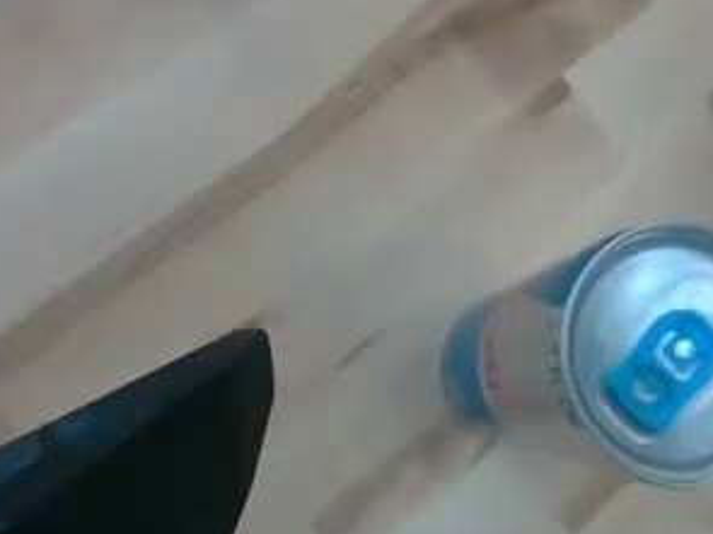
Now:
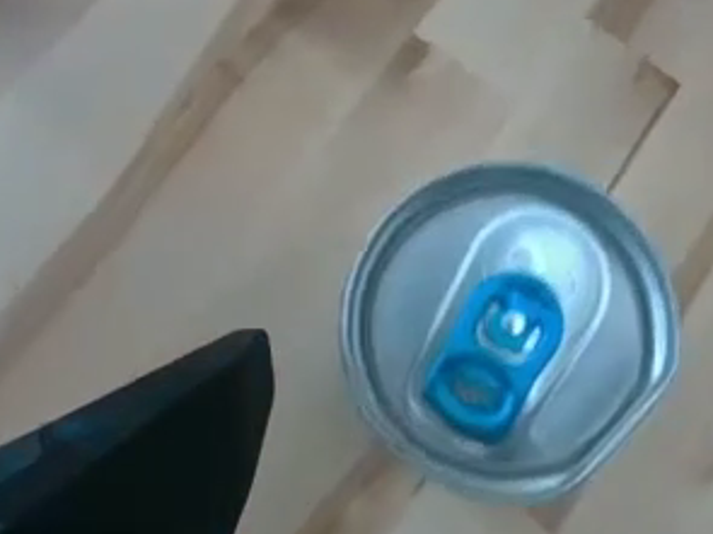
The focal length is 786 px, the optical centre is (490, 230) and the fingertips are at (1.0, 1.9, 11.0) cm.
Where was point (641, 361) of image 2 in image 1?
out of view
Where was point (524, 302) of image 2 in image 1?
[695, 335]
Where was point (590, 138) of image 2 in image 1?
[683, 207]
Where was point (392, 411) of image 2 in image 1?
[576, 392]
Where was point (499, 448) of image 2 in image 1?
[655, 438]
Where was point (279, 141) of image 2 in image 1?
[425, 137]
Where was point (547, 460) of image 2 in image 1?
[683, 458]
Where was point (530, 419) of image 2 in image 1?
[680, 423]
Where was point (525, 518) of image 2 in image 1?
[555, 513]
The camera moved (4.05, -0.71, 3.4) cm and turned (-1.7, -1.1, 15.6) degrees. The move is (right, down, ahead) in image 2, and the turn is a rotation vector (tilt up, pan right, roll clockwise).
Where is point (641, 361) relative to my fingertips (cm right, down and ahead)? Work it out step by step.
Match in image 1: out of view, so can't triangulate
Depth ~ 12.3 cm
Right of the camera = (x - centre x) * depth / focal length = (641 - 490) * 12.3 / 786 = 2.4 cm
Down from the camera = (y - centre y) * depth / focal length = (361 - 230) * 12.3 / 786 = 2.1 cm
From the fingertips = (right, down, depth) - fingertips = (2.4, 2.1, 12.3) - (1.0, 1.9, 11.0) = (1.4, 0.2, 1.3) cm
Would the fingertips close on that exact spot? maybe
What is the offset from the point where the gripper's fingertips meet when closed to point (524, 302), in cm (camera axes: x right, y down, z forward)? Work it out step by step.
Match in image 1: (695, 335)
Lens distortion: small
Corrected for the turn = (695, 335) rotated by (1.7, 1.1, -15.6) degrees = (728, 251)
Parallax in x = 728 - 524 = 204 px
Pixels from centre = 728 - 490 = 238 px
Depth = (focal length * move right - pixels from centre * move ahead) / parallax = (786 * 4.05 - 238 * 3.4) / 204 = (3183.3 - 809.2) / 204 = 2374.1 / 204 = 11.6 cm
Right of the camera = (x - centre x) * depth / focal length = (524 - 490) * 11.6 / 786 = 0.5 cm
Down from the camera = (y - centre y) * depth / focal length = (302 - 230) * 11.6 / 786 = 1.1 cm
From the fingertips = (right, down, depth) - fingertips = (0.5, 1.1, 11.6) - (1.0, 1.9, 11.0) = (-0.5, -0.8, 0.6) cm
Would the fingertips close on that exact spot? maybe
